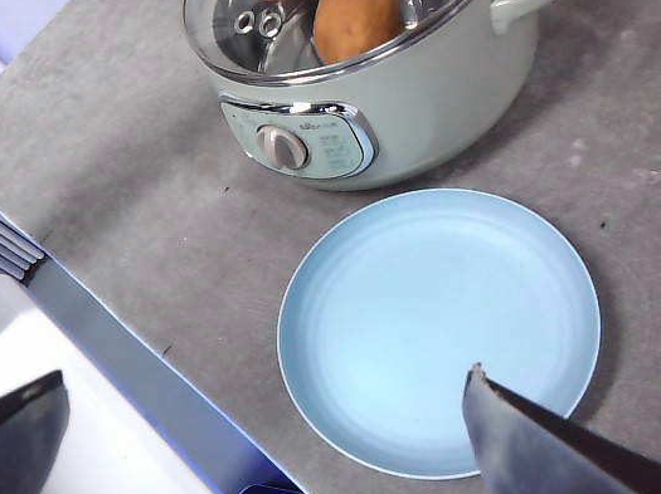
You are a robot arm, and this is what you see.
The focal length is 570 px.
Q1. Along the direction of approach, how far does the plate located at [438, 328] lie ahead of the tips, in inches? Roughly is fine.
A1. About 9in, forward only.

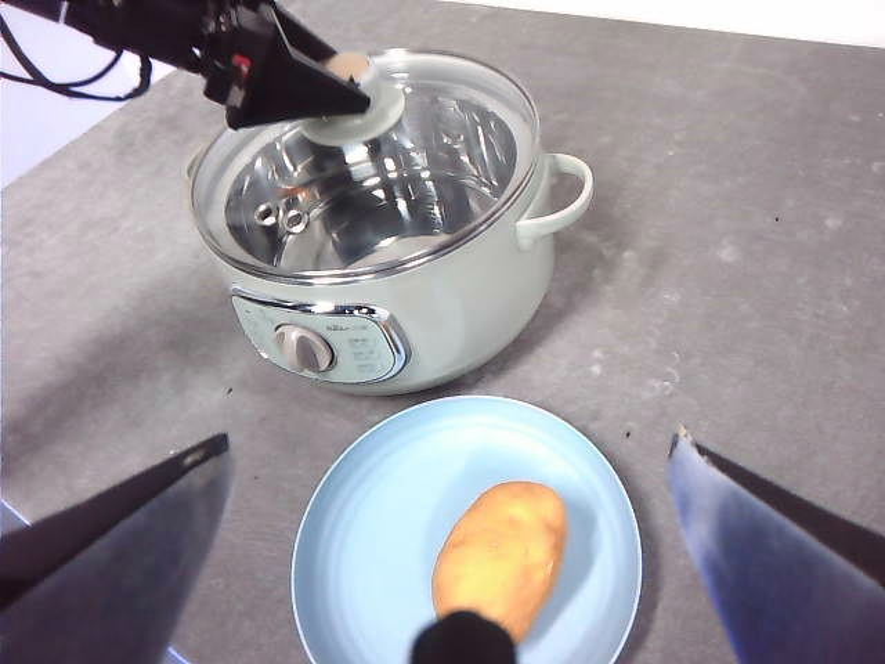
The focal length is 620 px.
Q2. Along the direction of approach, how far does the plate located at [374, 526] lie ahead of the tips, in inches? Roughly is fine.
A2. About 8in, forward only.

